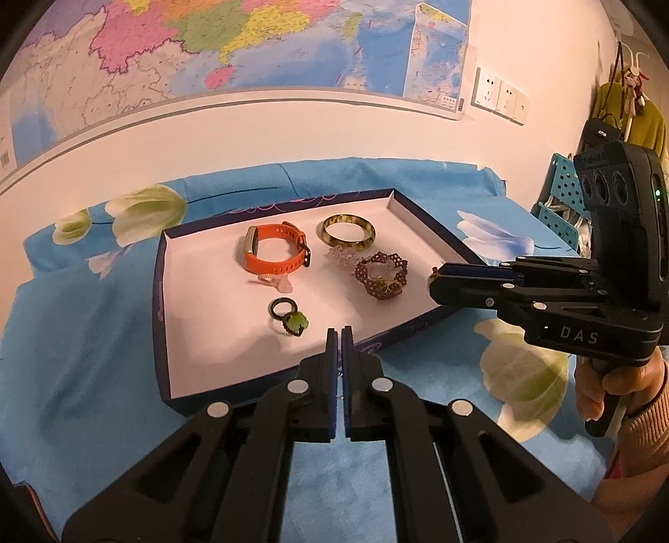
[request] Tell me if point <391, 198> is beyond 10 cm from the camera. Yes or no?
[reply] yes
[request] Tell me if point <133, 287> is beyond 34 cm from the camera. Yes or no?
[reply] no
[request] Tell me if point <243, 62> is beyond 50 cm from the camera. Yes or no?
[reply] no
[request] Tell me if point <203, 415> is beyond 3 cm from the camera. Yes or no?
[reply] yes
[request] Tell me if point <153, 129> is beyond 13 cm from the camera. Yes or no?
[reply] yes
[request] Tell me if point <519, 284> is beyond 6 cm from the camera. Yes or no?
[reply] yes
